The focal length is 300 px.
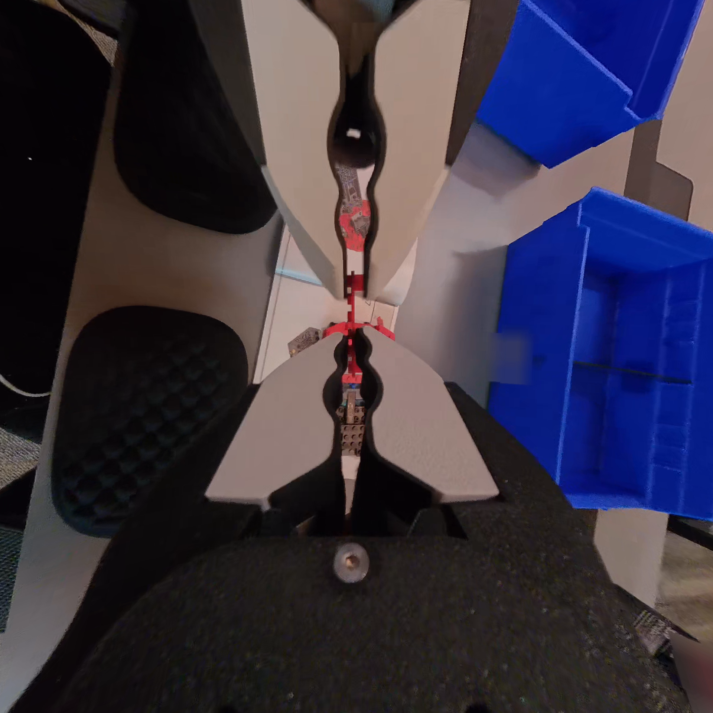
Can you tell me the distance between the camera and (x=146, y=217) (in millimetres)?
245

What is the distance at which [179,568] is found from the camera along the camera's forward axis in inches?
2.06

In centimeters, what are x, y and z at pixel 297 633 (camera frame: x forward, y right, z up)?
(4.2, -0.8, -3.9)

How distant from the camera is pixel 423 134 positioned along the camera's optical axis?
0.323 ft

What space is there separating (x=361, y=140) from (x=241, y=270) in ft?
0.571

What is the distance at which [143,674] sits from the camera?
39 millimetres

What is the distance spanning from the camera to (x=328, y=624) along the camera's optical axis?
1.70 inches

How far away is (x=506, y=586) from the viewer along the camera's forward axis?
0.047m

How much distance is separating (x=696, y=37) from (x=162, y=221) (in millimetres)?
744

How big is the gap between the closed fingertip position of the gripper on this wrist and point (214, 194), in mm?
193

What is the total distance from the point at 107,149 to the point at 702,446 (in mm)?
615

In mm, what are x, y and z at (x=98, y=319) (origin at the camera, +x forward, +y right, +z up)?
(225, -194, 28)

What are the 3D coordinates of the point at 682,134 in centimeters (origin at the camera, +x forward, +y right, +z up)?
(42.2, 46.0, 31.2)

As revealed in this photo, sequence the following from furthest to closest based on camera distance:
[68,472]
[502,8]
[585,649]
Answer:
1. [68,472]
2. [502,8]
3. [585,649]

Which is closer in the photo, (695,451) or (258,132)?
(258,132)

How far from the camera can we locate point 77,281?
0.233 metres

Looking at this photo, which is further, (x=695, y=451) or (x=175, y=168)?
(x=695, y=451)

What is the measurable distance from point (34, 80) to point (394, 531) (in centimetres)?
48.2

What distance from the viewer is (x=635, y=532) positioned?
425mm

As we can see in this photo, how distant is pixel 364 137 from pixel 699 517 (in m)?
0.465

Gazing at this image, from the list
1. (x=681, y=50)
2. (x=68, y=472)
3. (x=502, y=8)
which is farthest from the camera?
(x=681, y=50)

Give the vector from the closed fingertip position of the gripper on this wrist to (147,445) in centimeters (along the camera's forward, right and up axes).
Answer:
(9.1, -16.3, -8.0)

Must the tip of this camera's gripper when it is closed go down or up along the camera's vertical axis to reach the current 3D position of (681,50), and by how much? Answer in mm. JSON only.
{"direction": "up", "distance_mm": 251}

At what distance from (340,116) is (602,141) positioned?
31.5cm

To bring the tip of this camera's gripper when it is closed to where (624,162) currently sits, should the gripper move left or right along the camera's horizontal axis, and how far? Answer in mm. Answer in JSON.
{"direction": "right", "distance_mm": 354}

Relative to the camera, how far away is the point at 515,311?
319 mm

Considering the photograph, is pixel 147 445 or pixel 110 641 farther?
pixel 147 445
